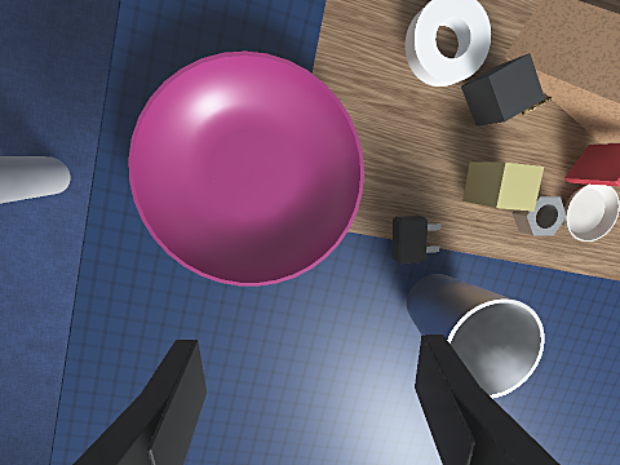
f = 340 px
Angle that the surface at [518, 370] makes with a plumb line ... 8°
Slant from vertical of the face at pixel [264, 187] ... 90°
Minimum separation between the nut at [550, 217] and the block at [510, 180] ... 2.2 cm
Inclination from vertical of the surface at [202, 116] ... 60°
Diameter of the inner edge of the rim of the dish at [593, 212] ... 5.9 cm
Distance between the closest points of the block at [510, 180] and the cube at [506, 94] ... 3.4 cm
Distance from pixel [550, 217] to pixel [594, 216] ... 6.3 cm
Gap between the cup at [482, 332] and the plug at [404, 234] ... 2.2 cm
